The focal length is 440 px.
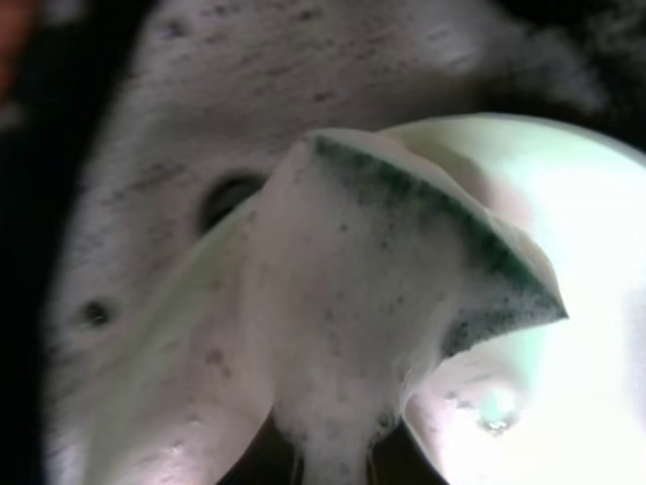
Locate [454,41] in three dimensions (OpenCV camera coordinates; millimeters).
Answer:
(36, -55, 118)

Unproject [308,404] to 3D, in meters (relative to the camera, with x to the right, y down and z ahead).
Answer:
(-0.003, 0.030, 0.080)

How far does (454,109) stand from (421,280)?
5.8 centimetres

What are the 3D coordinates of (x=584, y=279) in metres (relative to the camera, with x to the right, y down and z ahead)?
(0.077, 0.011, 0.126)

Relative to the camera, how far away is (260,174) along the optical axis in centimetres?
11.0

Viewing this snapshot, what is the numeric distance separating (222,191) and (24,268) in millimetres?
48

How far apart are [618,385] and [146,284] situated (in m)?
0.14

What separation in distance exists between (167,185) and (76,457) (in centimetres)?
7.1

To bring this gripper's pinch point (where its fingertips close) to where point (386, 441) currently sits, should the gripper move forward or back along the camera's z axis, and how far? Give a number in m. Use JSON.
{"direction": "back", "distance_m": 0.030}

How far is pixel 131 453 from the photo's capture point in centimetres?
11.0

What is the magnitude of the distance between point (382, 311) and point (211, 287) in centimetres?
4.5

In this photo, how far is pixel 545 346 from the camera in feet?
0.42

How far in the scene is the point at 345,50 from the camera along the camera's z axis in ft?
0.37

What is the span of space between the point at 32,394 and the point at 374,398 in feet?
0.27

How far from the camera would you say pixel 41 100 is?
0.10m

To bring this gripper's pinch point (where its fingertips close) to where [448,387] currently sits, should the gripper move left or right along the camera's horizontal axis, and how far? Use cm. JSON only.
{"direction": "right", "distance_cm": 3.4}

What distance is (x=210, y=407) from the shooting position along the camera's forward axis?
0.362 ft

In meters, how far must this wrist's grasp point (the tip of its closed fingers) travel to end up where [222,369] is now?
0.03

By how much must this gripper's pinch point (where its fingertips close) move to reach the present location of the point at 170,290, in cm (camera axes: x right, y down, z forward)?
(-3.9, -2.2, 1.3)

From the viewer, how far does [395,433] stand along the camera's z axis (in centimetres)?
6.7

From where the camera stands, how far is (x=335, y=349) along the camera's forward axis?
83mm

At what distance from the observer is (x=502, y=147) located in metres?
0.12
